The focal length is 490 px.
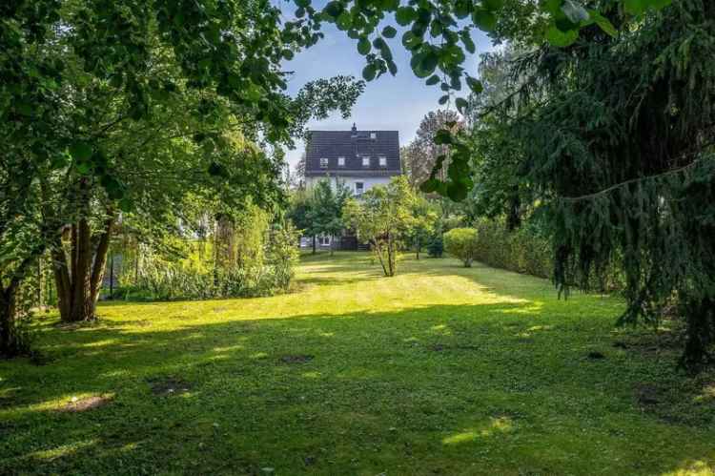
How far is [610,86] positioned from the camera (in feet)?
16.8

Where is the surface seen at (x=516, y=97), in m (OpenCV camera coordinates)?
(2.19, -1.93, 6.72)

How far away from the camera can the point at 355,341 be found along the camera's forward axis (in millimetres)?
7590

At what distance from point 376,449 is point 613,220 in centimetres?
305

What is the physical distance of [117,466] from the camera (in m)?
3.55

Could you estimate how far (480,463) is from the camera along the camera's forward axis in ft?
11.7

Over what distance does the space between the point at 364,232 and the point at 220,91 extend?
15557 mm

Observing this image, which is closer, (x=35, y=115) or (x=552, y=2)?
(x=552, y=2)

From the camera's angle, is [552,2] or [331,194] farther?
[331,194]

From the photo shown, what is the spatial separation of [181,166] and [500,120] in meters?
4.20

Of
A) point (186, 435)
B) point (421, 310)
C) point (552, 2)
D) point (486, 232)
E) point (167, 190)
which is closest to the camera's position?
point (552, 2)

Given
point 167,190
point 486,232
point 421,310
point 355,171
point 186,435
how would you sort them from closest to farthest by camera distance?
point 186,435 < point 167,190 < point 421,310 < point 486,232 < point 355,171

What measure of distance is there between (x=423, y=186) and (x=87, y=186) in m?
5.46

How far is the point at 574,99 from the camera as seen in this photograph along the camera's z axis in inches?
198

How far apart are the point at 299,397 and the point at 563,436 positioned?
2520 millimetres

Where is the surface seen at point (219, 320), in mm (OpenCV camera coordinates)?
(-2791, 1661, 9883)

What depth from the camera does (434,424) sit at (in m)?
4.26

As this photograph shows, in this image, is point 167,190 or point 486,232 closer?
point 167,190

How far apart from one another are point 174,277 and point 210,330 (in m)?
5.20

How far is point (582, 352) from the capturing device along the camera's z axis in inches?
262

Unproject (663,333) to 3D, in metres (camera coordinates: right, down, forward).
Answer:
(4.71, 1.46, 7.49)

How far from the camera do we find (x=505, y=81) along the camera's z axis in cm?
686

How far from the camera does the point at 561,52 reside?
225 inches
